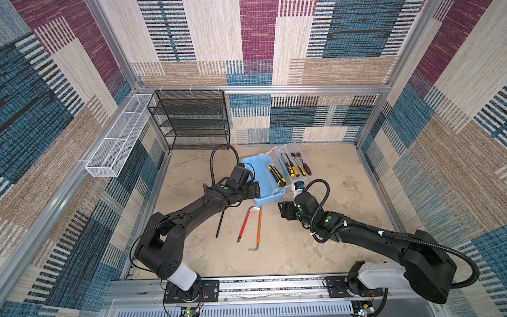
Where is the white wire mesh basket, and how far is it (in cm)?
(112, 153), 73.4 cm
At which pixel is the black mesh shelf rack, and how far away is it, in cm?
(188, 120), 112.5 cm
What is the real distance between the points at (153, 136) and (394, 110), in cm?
125.3
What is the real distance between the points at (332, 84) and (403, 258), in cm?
80.3
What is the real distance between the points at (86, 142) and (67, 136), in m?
0.072
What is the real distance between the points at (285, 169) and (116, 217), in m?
0.749
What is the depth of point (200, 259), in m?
0.825
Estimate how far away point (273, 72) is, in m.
0.925
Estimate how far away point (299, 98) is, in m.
1.041
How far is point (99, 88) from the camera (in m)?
0.740
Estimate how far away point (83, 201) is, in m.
0.664
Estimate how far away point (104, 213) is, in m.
0.758
